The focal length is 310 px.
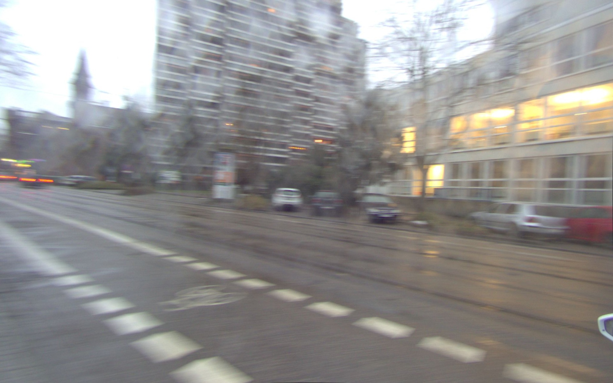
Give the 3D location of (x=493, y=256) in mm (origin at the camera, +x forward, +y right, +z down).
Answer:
(7487, 4400, 1423)

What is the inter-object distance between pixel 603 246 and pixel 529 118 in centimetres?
1210

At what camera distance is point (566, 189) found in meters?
18.5

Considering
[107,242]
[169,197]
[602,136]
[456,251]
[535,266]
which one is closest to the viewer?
[535,266]

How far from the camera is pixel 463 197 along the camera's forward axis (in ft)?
80.8

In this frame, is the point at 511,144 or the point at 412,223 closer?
the point at 412,223

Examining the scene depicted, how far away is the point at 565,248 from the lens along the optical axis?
385 inches

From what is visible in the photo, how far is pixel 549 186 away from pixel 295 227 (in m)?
17.5

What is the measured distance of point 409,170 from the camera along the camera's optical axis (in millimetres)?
30058

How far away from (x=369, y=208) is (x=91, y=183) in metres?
40.5

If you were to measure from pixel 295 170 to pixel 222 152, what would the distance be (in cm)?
920

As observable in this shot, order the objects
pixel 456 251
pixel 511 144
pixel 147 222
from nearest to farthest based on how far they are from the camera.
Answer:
pixel 456 251 < pixel 147 222 < pixel 511 144

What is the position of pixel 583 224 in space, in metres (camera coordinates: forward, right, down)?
(11.81, 10.32, 1.13)

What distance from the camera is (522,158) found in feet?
72.0

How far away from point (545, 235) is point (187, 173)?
163 ft

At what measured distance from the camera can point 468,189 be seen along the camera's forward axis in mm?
22360

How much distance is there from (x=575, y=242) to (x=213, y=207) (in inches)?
768

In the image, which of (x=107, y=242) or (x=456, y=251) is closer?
(x=107, y=242)

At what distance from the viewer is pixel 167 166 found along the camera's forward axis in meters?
45.6

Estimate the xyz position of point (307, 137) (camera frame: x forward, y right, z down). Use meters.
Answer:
(65.20, -0.34, -11.21)

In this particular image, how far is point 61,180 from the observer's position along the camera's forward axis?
49.6 metres

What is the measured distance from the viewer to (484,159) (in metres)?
23.0

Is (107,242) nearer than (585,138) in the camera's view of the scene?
Yes
